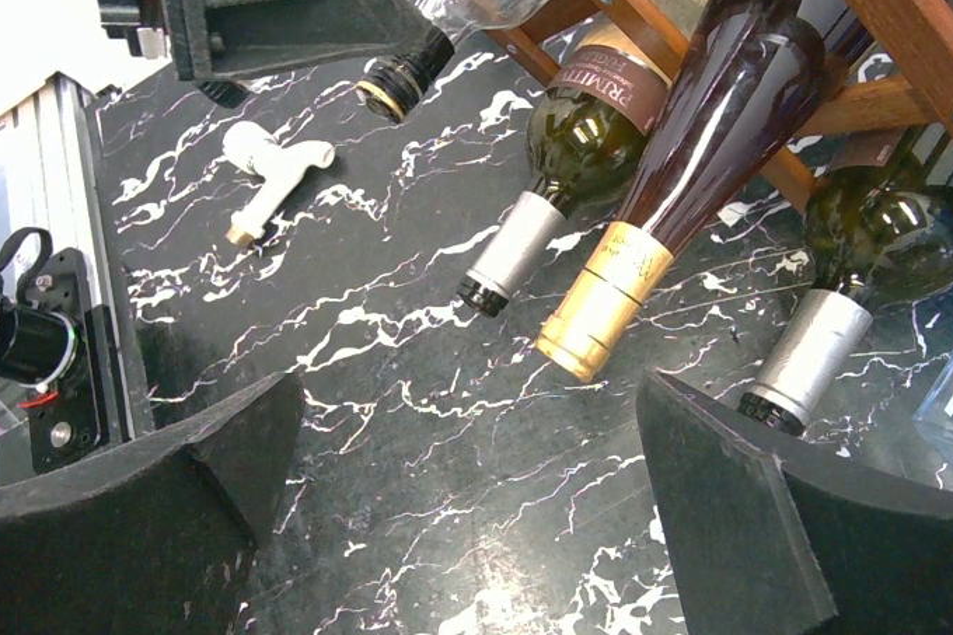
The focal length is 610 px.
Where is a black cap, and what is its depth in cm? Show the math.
Pixel: (481, 297)
Edges: (460, 286), (502, 309)
Apparent size = √((502 − 460)² + (309 − 286)²) = 48 px
Actual size ≈ 2.6 cm
Depth = focal length × actual size ÷ apparent size = 610 × 2.6 ÷ 48 = 33.0 cm
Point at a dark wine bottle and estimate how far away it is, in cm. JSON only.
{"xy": [592, 119], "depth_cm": 31.7}
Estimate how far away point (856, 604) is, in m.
0.064
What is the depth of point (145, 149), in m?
0.576
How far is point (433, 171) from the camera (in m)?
0.466
